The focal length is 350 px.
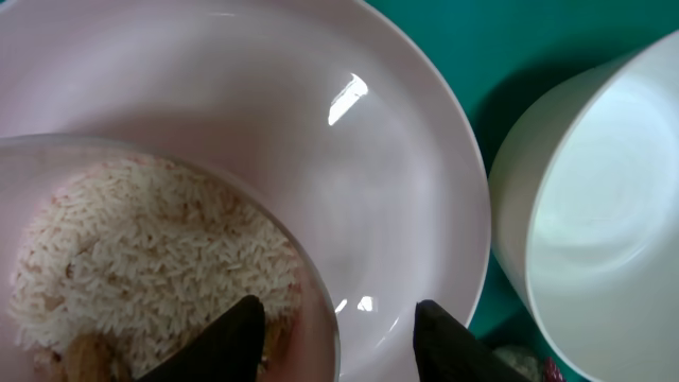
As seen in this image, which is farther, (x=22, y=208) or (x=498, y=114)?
(x=498, y=114)

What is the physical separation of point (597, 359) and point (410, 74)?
0.117m

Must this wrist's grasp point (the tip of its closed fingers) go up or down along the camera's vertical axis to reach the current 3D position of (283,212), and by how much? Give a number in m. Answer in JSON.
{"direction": "up", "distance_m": 0.026}

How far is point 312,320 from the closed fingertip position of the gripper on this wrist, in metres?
0.033

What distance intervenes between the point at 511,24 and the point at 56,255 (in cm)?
18.1

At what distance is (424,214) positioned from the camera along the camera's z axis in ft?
0.441

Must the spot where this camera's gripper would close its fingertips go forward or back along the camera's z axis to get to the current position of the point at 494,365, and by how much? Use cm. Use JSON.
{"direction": "back", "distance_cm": 3.5}

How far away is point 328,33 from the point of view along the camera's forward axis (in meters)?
0.113

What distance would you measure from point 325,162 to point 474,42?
0.240 ft

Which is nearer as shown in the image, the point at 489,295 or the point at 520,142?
the point at 520,142

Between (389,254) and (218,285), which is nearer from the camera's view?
(218,285)

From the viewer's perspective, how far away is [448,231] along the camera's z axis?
13.2 cm

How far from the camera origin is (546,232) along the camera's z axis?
14.9 centimetres

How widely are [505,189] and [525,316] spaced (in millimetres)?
82

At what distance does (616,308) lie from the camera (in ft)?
0.461

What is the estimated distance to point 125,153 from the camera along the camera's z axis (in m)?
0.110

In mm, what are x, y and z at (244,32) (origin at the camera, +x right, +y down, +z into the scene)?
(-32, -52, 113)

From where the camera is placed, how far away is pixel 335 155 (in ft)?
0.421

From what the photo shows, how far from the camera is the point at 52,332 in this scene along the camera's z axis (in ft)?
0.373

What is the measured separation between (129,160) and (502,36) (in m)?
0.141

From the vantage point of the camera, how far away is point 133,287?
11.4 centimetres

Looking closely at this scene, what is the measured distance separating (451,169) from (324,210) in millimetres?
49

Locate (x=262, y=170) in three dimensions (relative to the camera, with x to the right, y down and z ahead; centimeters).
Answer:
(-2.8, -0.8, 12.5)

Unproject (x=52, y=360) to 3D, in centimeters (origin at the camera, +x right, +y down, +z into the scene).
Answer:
(-9.6, 5.6, 11.4)

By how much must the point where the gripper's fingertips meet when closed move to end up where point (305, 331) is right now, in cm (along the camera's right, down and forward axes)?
(-1.2, 1.7, 3.0)
